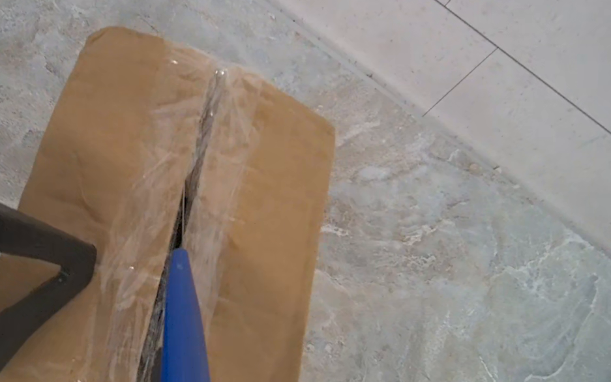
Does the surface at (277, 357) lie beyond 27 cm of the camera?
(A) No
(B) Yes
A
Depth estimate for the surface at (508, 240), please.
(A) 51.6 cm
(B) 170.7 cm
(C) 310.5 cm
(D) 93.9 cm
A
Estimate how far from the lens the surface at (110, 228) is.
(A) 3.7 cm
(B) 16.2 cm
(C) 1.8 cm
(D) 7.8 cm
B
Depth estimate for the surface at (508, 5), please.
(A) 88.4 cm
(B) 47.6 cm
B
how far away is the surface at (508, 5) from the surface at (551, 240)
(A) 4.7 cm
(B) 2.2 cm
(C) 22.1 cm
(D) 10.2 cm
C
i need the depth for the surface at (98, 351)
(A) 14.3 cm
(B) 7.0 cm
A
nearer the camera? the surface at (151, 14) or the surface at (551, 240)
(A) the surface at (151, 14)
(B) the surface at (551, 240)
A
